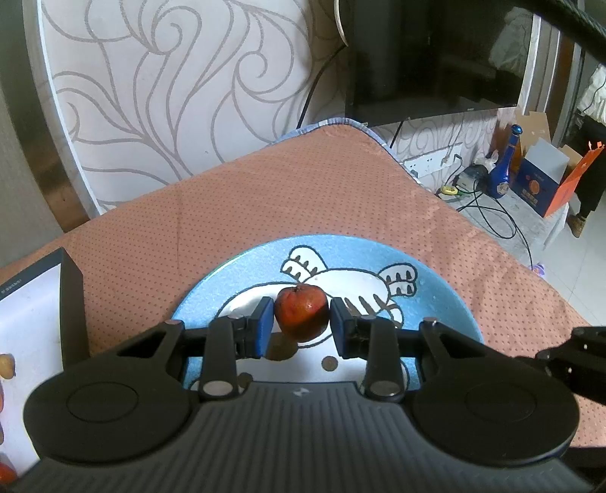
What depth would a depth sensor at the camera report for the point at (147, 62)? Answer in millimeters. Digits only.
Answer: 303
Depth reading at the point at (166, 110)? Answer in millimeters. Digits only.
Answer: 367
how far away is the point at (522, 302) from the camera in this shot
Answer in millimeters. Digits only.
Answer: 197
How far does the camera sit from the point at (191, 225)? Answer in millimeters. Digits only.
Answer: 279
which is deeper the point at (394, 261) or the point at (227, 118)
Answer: point at (227, 118)
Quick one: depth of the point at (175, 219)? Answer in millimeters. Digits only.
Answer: 287
